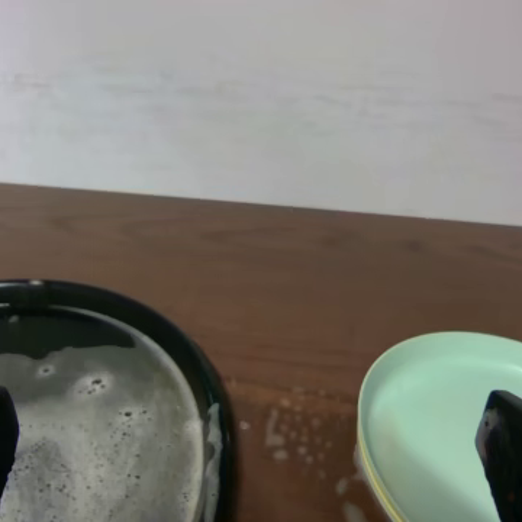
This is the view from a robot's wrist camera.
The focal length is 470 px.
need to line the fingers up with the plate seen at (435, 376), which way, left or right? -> Right.
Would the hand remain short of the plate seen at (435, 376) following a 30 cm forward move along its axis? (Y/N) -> N.
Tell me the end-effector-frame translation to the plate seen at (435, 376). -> 13.6 cm right, 14.4 cm down, 19.9 cm forward.
